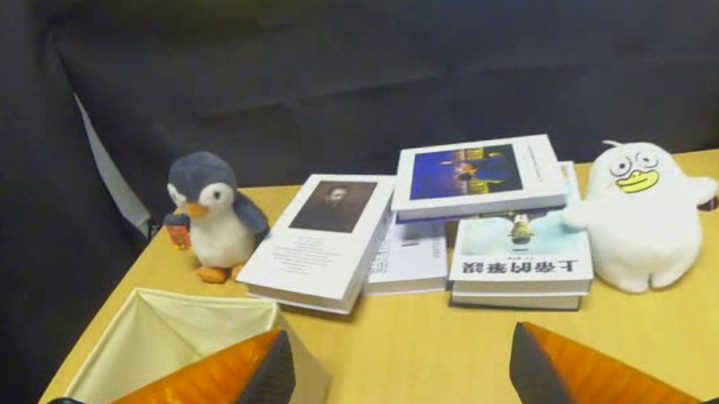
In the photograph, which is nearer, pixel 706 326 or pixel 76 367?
pixel 706 326

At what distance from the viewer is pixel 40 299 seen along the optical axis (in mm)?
880

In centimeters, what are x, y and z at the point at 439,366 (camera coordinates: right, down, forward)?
(8.9, 22.3, 47.7)

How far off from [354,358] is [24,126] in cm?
97.8

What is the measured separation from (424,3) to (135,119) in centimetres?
78.3

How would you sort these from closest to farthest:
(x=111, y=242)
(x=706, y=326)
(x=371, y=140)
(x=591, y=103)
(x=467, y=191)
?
(x=706, y=326) → (x=467, y=191) → (x=591, y=103) → (x=371, y=140) → (x=111, y=242)

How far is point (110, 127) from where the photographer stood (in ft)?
3.436

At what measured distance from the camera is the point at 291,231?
2.166ft

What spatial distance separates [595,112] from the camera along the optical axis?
2.350 ft

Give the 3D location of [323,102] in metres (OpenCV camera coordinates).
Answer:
(-0.075, -0.230, 0.863)

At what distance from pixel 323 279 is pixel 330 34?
1.688ft

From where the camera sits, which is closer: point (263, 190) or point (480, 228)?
point (480, 228)

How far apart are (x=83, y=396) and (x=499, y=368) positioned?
0.461 m

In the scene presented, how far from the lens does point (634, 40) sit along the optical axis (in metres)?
0.598

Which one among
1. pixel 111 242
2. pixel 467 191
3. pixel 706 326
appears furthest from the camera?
pixel 111 242

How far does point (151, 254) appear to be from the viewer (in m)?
0.855

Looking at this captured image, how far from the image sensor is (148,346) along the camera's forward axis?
465mm

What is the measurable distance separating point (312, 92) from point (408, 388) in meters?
0.652

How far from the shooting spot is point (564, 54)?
0.663 m

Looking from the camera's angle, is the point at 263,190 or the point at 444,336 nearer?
the point at 444,336

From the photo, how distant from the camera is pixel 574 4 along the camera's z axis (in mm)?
595

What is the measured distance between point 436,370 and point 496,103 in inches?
21.82

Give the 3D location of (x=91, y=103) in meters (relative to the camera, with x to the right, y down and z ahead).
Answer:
(-0.738, -0.285, 1.005)
